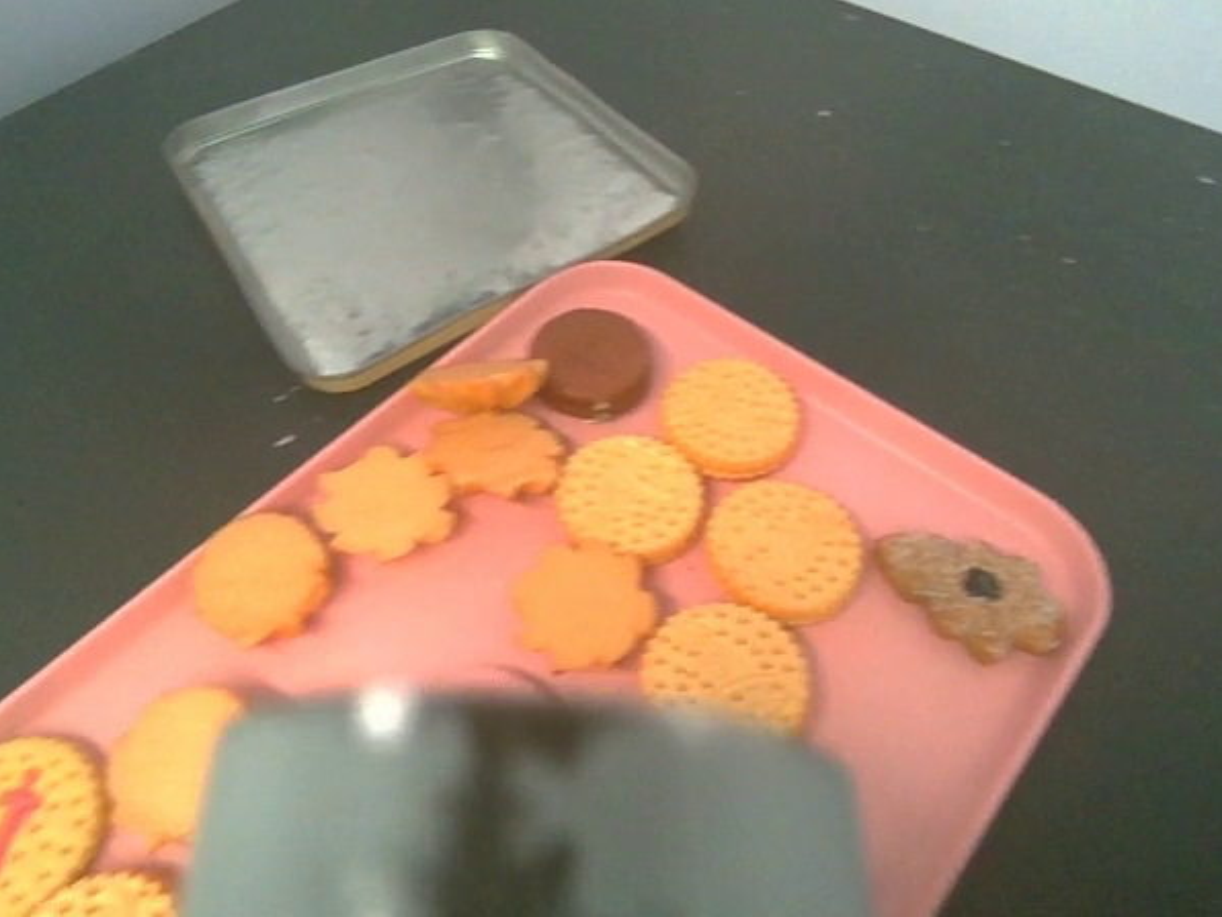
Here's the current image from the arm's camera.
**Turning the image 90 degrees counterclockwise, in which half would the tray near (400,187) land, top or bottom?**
Bottom.

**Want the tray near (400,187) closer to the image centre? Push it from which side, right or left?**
Left.

